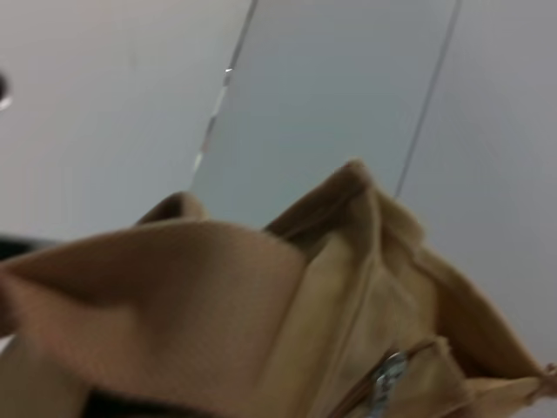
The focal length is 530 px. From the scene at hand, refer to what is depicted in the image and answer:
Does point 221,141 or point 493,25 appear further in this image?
point 221,141

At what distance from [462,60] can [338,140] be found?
17.7cm

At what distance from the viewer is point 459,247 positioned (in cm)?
57.0

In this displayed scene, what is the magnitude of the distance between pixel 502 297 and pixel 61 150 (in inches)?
23.22

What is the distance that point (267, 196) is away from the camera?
2.465 ft

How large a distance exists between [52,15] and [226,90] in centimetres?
28.8

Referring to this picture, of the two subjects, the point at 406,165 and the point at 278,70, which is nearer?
the point at 406,165

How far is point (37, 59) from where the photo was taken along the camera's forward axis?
0.692 meters

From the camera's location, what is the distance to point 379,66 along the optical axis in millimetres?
694

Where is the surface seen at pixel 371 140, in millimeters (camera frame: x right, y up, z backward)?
(110, 88, -670)

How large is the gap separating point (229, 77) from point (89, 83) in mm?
238

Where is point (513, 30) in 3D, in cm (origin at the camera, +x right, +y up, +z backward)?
(25.7, 20.2, -59.7)

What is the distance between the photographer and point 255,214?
75.6 centimetres

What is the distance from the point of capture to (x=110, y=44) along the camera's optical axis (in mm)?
756

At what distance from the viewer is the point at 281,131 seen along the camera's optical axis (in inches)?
30.39

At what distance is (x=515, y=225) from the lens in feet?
1.779

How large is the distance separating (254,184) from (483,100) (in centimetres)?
33.3

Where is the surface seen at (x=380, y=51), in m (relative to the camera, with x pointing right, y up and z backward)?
(0.127, 0.209, -0.699)

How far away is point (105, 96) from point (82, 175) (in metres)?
0.119

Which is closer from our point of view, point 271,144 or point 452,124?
point 452,124

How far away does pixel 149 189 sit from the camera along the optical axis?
2.753ft
